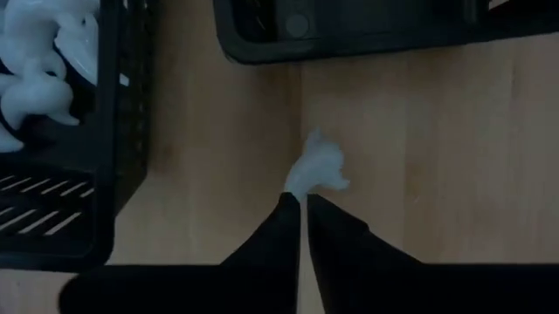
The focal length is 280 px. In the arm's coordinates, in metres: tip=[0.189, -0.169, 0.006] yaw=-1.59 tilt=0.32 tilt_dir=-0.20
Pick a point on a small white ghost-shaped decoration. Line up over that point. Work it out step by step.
Small white ghost-shaped decoration: pixel (315, 171)
Where the gripper would land: (302, 202)
Error right in the picture ≈ 0.005 m
Error up in the picture ≈ 0.014 m
Picture right, in the arm's axes = (cos(yaw), sin(yaw)) = (cos(-1.59), sin(-1.59)) = (-0.019, -1.000)
Picture up, in the arm's axes = (-sin(yaw), cos(yaw)) = (1.000, -0.019)
Move = error right × picture right + error up × picture up = 0.005 × (-0.019, -1.000) + 0.014 × (1.000, -0.019) = (0.014, -0.005) m
Goal = tip + move = (0.189, -0.169) + (0.014, -0.005) = (0.203, -0.174) m
Length of the move = √(0.014² + (-0.005)²) = 0.015 m
Lined up before moving (within 0.02 m)? 0.015 < 0.02, so yes
